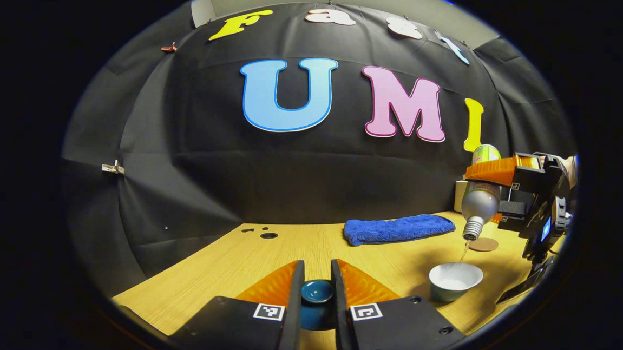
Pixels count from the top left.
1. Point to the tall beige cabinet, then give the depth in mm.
I can't tell, because I don't see any tall beige cabinet.
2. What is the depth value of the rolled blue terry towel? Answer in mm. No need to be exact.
About 449 mm from the camera.
